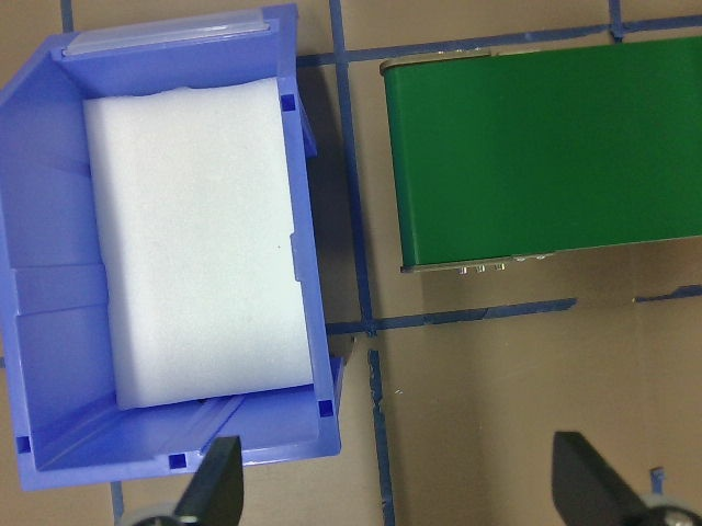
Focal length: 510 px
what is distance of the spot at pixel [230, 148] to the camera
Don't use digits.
Forty-one centimetres
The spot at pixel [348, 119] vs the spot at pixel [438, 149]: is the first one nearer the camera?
No
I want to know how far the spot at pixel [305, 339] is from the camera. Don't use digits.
Forty-one centimetres
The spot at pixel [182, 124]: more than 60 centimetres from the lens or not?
No
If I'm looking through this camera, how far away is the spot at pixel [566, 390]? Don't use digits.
Forty-four centimetres
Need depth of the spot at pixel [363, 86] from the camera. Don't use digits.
Forty-four centimetres
